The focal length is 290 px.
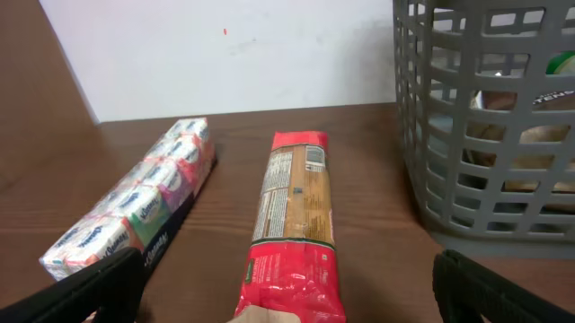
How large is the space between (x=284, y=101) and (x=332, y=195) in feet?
1.008

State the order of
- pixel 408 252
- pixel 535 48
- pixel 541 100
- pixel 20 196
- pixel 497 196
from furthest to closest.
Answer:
pixel 20 196
pixel 408 252
pixel 497 196
pixel 541 100
pixel 535 48

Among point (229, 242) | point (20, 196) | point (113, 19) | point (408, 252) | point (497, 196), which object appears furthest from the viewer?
point (113, 19)

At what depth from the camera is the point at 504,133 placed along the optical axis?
0.186 meters

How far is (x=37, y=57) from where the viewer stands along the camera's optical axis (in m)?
0.549

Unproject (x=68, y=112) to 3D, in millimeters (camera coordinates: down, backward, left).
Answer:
(-105, -613, 469)

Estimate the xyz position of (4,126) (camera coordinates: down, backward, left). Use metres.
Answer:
(-0.060, -0.497, 0.489)

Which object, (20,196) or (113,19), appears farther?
(113,19)

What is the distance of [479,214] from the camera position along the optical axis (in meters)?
0.237

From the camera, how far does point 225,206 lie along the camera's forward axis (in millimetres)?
386

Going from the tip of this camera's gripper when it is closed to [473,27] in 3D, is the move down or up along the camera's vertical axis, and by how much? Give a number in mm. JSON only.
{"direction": "up", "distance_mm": 107}

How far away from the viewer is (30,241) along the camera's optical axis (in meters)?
0.372

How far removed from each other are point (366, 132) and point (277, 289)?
341 millimetres

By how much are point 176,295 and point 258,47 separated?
45.8 centimetres

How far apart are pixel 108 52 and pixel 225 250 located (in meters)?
0.524

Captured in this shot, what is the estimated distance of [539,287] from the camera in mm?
247

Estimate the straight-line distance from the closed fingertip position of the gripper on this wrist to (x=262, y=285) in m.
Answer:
0.170

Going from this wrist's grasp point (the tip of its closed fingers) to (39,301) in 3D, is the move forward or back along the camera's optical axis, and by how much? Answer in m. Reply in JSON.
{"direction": "back", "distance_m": 0.034}

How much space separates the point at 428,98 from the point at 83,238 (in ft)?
1.010

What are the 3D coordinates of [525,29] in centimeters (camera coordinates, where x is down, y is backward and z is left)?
(-16.8, -36.5, -29.8)

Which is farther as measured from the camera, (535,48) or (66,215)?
(66,215)

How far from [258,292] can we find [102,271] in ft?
0.621

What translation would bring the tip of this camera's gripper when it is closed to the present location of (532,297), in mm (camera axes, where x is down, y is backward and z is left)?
(-4, 33, -53)

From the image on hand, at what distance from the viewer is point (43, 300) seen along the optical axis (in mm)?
62

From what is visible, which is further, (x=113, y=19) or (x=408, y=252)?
(x=113, y=19)

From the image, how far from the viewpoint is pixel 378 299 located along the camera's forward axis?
25.7 centimetres

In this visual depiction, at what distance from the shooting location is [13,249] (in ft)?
1.189
